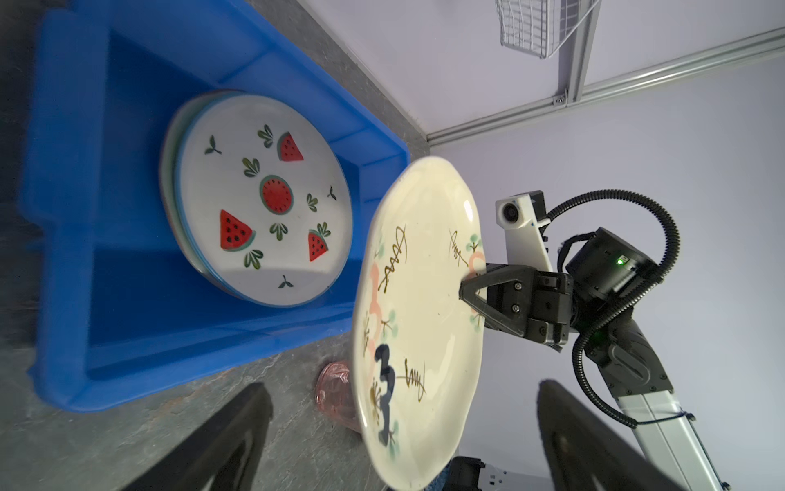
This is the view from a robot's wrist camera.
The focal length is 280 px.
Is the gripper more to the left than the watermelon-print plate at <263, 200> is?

no

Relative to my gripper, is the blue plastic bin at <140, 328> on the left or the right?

left

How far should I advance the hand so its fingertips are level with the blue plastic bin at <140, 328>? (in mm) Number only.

98

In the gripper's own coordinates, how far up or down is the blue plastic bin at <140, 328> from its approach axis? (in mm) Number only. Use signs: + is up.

-58

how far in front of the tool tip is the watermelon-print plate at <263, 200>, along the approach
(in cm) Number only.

20.2

